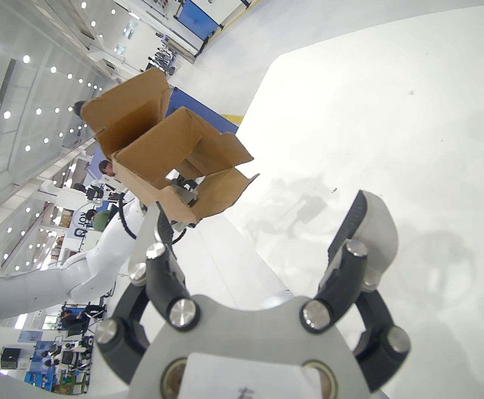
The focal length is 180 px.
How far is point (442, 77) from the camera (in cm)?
27.2
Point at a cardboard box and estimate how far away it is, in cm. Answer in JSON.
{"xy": [145, 146], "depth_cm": 15.4}
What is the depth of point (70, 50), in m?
4.482
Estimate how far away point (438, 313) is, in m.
0.198
